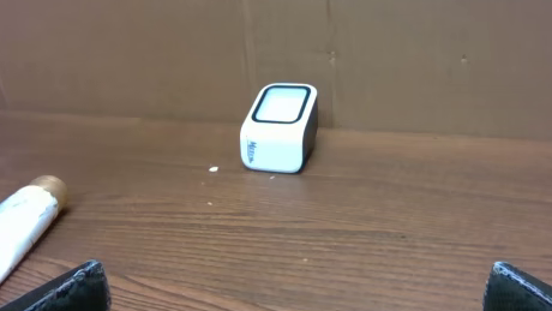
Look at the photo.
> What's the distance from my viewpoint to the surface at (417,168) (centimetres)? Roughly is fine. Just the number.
51
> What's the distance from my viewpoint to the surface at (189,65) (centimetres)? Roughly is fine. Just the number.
72
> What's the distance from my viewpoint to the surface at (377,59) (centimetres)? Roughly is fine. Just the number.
59
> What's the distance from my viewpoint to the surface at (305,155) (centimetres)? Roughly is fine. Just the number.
54
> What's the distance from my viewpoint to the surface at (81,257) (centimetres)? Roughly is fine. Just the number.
42
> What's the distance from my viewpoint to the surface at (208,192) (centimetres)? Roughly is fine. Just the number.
51
